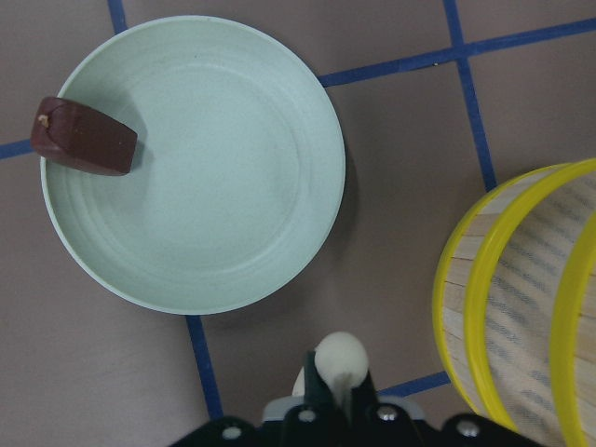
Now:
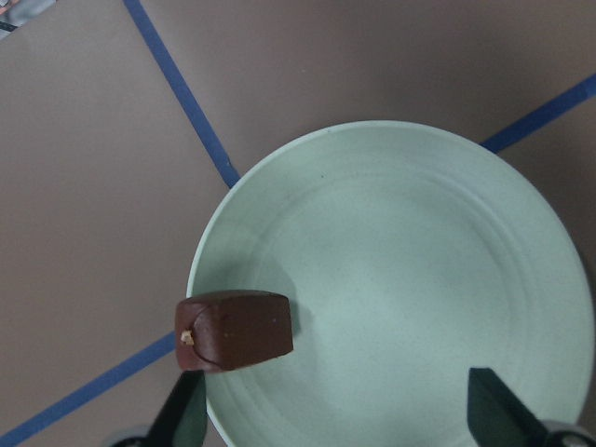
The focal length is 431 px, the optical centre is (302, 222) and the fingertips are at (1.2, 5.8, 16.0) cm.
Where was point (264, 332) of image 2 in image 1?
[109, 147]
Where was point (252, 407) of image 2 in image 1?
[84, 211]
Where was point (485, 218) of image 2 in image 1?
[301, 127]
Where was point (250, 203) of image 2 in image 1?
[129, 54]
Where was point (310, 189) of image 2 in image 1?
[183, 63]
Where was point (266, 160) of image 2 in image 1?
[152, 23]
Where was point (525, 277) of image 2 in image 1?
[313, 176]
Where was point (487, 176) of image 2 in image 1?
[310, 96]
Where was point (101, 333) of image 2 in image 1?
out of view
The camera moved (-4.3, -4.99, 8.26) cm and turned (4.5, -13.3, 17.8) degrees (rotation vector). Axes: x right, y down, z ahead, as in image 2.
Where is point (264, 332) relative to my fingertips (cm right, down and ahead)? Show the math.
Same point in image 1: (109, 147)
Lens distortion: small
Corrected for the turn = (109, 147) rotated by (-4.5, 13.3, -17.8) degrees = (212, 228)
Shift in y = 228 - 332 = -104 px
Pixels from centre = 228 - 222 = 6 px
Depth = (focal length * move down - pixels from centre * move ahead) / shift = (431 * (-4.99) - 6 * 8.26) / (-104) = (-2150.69 - 49.56) / (-104) = -2200.25 / (-104) = 21.2 cm
Right of the camera = (x - centre x) * depth / focal length = (264 - 302) * 21.2 / 431 = -1.9 cm
Down from the camera = (y - centre y) * depth / focal length = (332 - 222) * 21.2 / 431 = 5.4 cm
From the fingertips = (right, down, depth) - fingertips = (-1.9, 5.4, 21.2) - (1.2, 5.8, 16.0) = (-3.1, -0.4, 5.2) cm
Is that point where the fingertips would close? no
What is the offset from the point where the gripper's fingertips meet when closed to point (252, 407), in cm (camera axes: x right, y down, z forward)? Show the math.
Same point in image 1: (84, 211)
Lens distortion: small
Corrected for the turn = (84, 211) rotated by (-4.5, 13.3, -17.8) degrees = (207, 291)
Shift in y = 291 - 407 = -116 px
Pixels from centre = 291 - 222 = 69 px
Depth = (focal length * move down - pixels from centre * move ahead) / shift = (431 * (-4.99) - 69 * 8.26) / (-116) = (-2150.69 - 569.94) / (-116) = -2720.63 / (-116) = 23.5 cm
Right of the camera = (x - centre x) * depth / focal length = (252 - 302) * 23.5 / 431 = -2.7 cm
Down from the camera = (y - centre y) * depth / focal length = (407 - 222) * 23.5 / 431 = 10.1 cm
From the fingertips = (right, down, depth) - fingertips = (-2.7, 10.1, 23.5) - (1.2, 5.8, 16.0) = (-3.9, 4.3, 7.5) cm
Is that point where the fingertips would close? no
